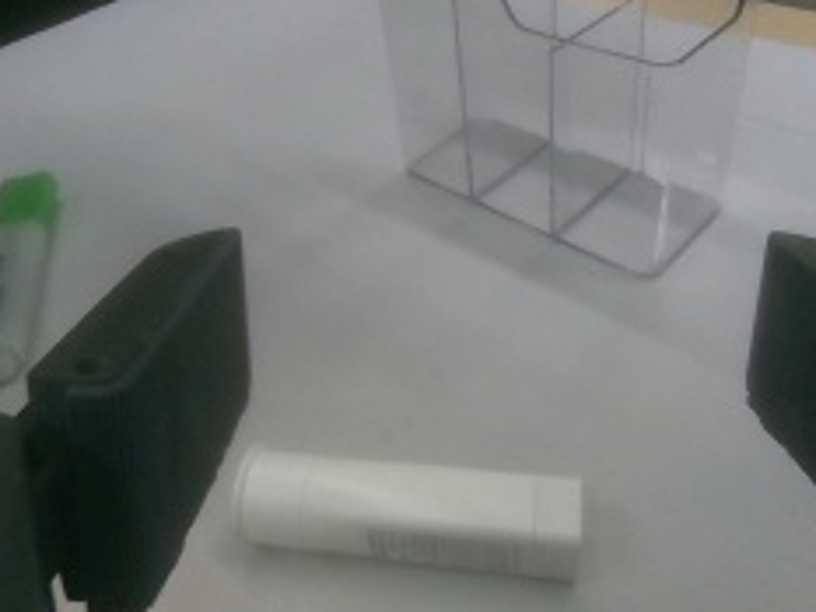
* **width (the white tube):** 2 cm.
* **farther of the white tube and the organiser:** The organiser.
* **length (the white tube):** 9 cm.
